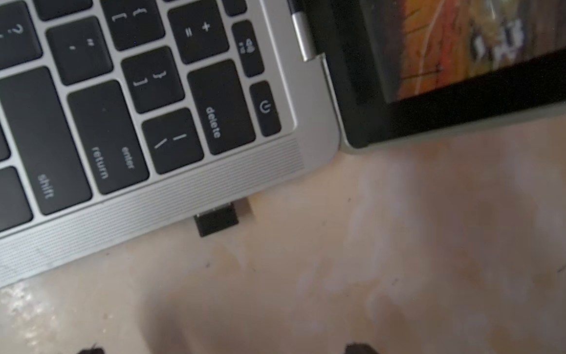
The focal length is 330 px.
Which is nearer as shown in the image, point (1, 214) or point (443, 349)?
point (1, 214)

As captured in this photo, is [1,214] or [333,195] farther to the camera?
[333,195]

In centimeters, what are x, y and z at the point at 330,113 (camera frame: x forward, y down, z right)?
(11.5, -2.0, 1.5)

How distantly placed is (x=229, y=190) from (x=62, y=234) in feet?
0.179

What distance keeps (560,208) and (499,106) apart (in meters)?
0.098

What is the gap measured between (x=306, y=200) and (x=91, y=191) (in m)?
0.074

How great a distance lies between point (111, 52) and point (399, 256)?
123 millimetres

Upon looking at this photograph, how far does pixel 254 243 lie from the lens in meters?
0.119

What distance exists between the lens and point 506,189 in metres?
0.148

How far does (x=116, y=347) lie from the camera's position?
4.17 inches

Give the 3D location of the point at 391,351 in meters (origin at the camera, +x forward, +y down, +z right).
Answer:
(0.137, 0.064, 0.041)

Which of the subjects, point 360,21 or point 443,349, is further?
point 443,349

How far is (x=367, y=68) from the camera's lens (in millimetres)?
104

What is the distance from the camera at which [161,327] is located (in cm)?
11.0

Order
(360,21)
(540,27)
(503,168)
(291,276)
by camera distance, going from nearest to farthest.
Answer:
(540,27) < (360,21) < (291,276) < (503,168)

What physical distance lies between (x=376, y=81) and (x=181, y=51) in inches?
2.34

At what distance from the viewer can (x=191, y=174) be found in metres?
0.103

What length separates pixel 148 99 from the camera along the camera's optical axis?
9.8cm

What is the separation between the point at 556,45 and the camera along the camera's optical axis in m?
0.075

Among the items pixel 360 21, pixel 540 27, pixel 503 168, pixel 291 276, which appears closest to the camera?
pixel 540 27

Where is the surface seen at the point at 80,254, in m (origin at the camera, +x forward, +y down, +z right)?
(0.093, 0.023, -0.064)

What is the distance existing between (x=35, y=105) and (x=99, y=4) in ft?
0.114

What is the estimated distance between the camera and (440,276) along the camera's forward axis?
14.1 cm
